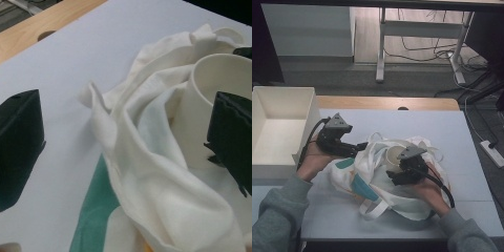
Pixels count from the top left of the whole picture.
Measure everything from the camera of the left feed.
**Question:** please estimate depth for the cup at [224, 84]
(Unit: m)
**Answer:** approx. 0.228 m

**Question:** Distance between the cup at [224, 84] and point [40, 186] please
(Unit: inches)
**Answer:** approx. 8.3 in

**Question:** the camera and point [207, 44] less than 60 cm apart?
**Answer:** yes

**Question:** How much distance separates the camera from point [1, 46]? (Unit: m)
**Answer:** approx. 0.380 m

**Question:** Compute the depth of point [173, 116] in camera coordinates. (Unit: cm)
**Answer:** approx. 23.4 cm

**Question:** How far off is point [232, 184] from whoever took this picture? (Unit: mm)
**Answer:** approx. 240 mm

